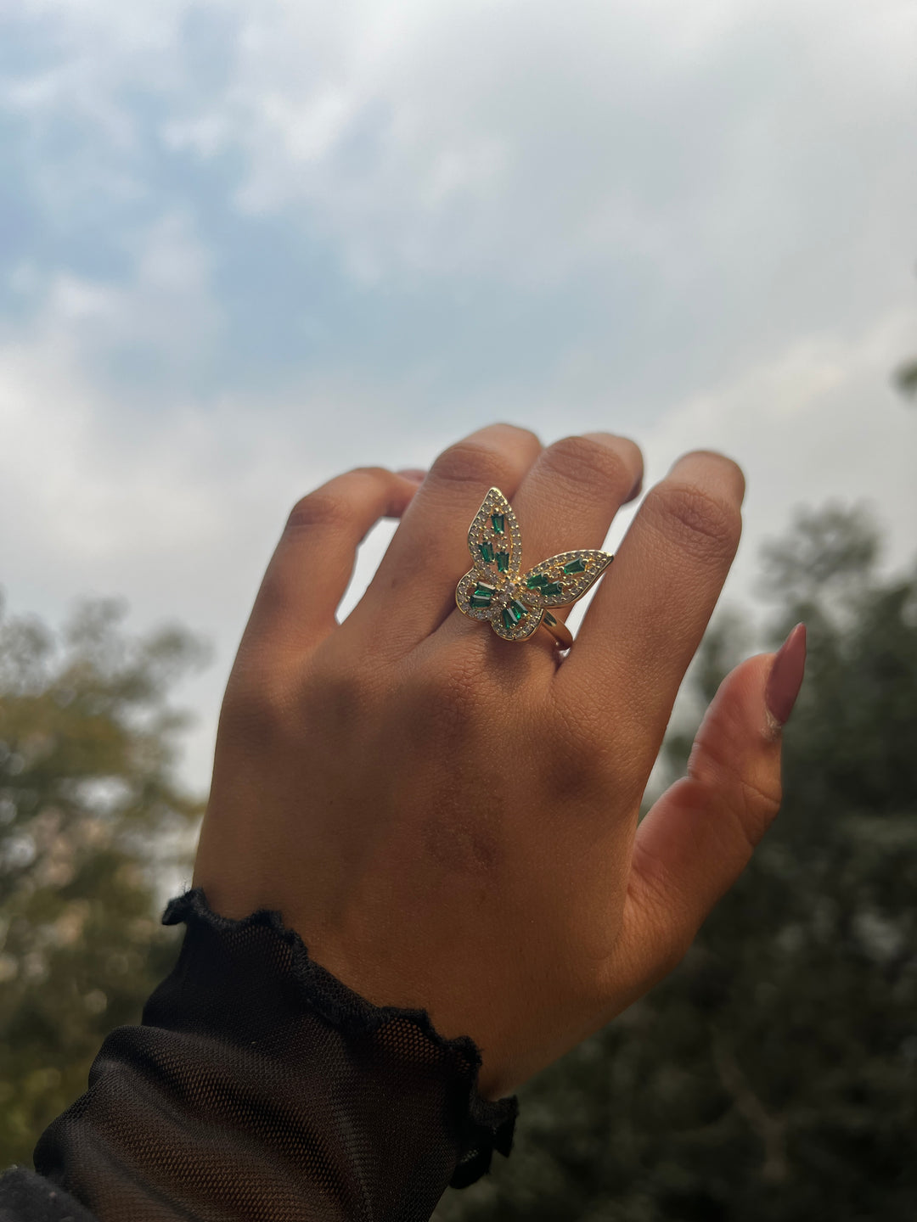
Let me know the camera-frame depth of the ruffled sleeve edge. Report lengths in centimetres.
Roughly 21.6 cm.
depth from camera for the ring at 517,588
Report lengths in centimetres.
Somewhere near 24.5 cm.
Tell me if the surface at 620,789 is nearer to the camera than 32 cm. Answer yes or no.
Yes.
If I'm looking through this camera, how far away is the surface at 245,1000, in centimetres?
I'd estimate 22.0 cm.
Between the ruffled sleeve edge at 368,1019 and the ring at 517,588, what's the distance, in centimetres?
I'd say 8.3 cm.
